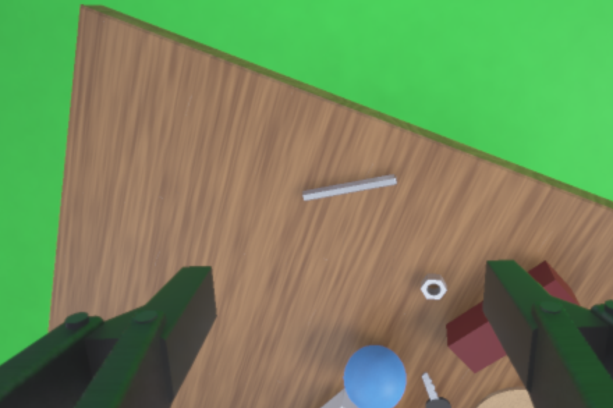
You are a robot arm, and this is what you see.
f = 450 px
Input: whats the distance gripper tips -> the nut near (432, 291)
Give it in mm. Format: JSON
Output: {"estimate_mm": 279}
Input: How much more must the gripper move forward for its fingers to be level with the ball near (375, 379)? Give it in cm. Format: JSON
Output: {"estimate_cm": 20.2}
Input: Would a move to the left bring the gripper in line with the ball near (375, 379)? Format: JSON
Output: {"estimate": false}
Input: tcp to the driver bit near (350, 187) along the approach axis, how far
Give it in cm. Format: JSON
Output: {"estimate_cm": 23.2}
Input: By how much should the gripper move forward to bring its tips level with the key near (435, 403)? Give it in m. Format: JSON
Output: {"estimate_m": 0.245}
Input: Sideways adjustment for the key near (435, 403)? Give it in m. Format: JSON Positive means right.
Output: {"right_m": 0.084}
